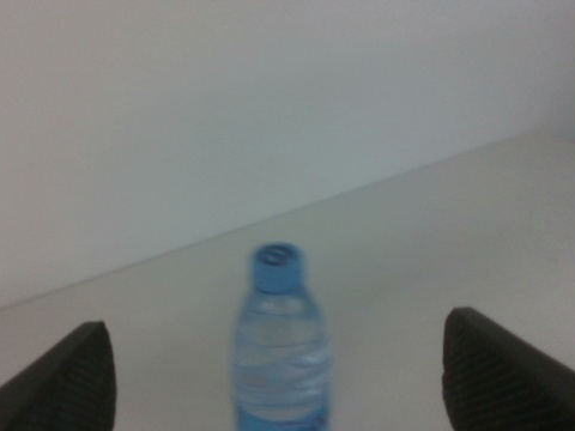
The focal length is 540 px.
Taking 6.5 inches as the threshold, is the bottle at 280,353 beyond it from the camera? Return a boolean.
True
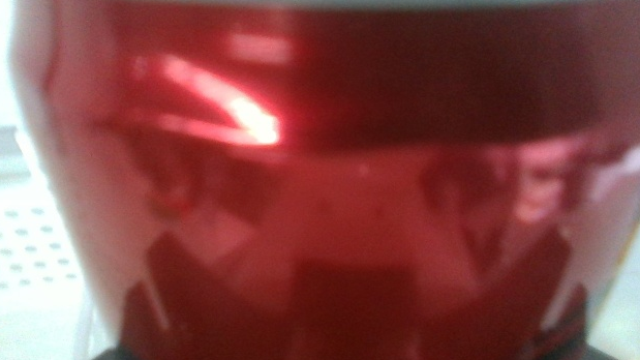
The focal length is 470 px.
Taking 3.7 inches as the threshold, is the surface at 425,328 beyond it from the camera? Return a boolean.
True
